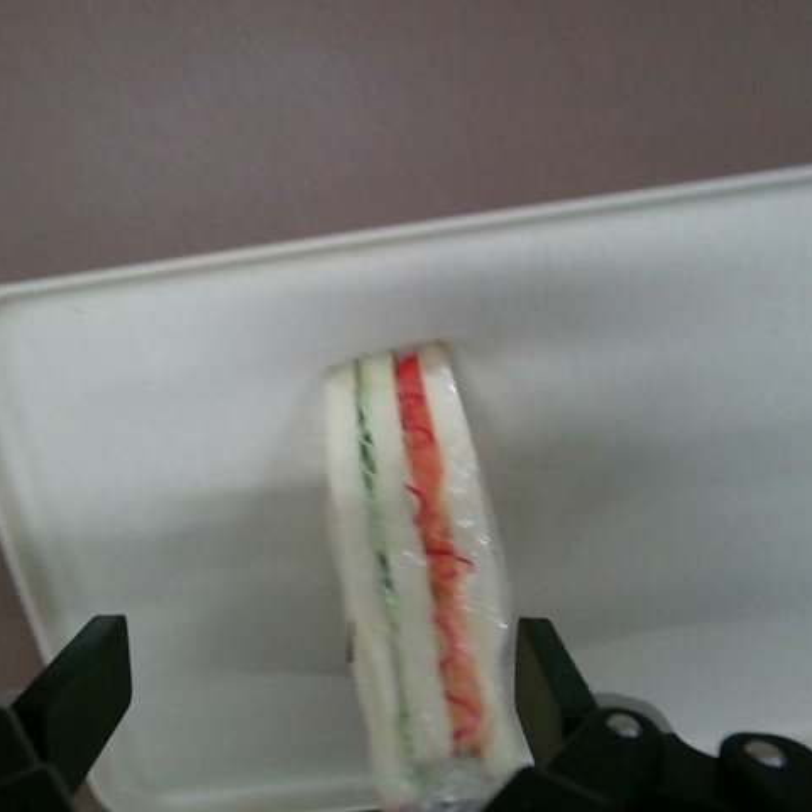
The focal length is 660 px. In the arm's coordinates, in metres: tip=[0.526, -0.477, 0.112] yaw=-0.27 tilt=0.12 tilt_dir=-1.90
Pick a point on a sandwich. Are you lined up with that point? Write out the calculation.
Sandwich: at (415, 577)
Where the gripper would land: (338, 536)
Gap right in the picture ≈ 0.024 m
Gap up in the picture ≈ -0.010 m
Picture right, in the arm's axes = (cos(yaw), sin(yaw)) = (cos(-0.27), sin(-0.27)) = (0.964, -0.267)
Picture up, in the arm's axes = (-sin(yaw), cos(yaw)) = (0.267, 0.964)
Move = gap right × picture right + gap up × picture up = 0.024 × (0.964, -0.267) + (-0.010) × (0.267, 0.964) = (0.020, -0.016) m
Goal = tip + move = (0.526, -0.477) + (0.020, -0.016) = (0.546, -0.493) m
Length of the move = √(0.020² + (-0.016)²) = 0.026 m
Lined up (within 0.02 m)? 0.026 ≥ 0.02, so no
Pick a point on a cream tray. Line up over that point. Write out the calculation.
Cream tray: at (137, 388)
Where the gripper would land: (338, 536)
Gap right in the picture ≈ -0.082 m
Gap up in the picture ≈ 0.033 m
Picture right, in the arm's axes = (cos(yaw), sin(yaw)) = (cos(-0.27), sin(-0.27)) = (0.964, -0.267)
Picture up, in the arm's axes = (-sin(yaw), cos(yaw)) = (0.267, 0.964)
Move = gap right × picture right + gap up × picture up = -0.082 × (0.964, -0.267) + 0.033 × (0.267, 0.964) = (-0.070, 0.054) m
Goal = tip + move = (0.526, -0.477) + (-0.070, 0.054) = (0.456, -0.423) m
Length of the move = √((-0.070)² + 0.054²) = 0.088 m
Lined up to begin with (within 0.02 m)? 0.088 ≥ 0.02, so no
